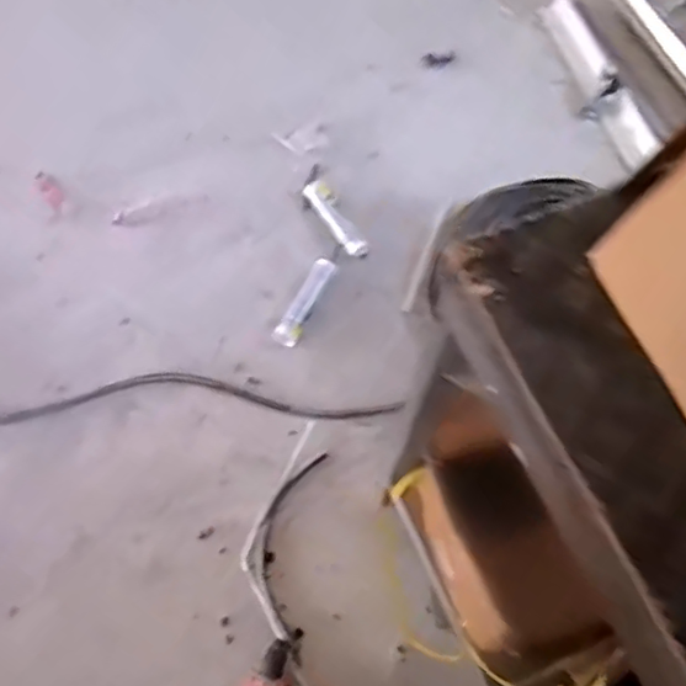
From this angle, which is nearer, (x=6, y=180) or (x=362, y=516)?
(x=362, y=516)

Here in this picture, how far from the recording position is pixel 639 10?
2.180 m

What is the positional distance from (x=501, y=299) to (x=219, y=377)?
3.155ft

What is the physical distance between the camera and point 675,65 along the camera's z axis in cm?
206.9

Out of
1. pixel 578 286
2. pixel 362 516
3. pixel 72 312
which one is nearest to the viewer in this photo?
pixel 578 286

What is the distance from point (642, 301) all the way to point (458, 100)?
1.501 metres

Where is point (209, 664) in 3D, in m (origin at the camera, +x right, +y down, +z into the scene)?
(-0.244, 0.590, 1.270)

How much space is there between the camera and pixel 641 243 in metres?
0.667

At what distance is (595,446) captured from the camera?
647 mm

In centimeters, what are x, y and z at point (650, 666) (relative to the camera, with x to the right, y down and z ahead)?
(26.2, 27.6, 58.7)

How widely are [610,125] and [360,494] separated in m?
1.220

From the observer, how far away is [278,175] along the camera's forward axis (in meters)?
1.773

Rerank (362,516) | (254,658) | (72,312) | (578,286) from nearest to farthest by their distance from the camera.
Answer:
(578,286) → (254,658) → (362,516) → (72,312)

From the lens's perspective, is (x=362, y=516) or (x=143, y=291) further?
(x=143, y=291)

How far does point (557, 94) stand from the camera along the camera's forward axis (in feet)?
6.581

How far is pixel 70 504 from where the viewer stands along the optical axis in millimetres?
1351

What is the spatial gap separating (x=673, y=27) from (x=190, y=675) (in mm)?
2176

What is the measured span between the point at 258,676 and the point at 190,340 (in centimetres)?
72.3

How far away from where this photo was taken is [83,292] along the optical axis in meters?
1.611

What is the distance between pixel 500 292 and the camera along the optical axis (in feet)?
2.356

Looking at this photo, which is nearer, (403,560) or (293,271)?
(403,560)

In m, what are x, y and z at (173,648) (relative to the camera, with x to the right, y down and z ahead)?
(-0.317, 0.570, 1.294)

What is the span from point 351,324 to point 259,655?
72.4 centimetres
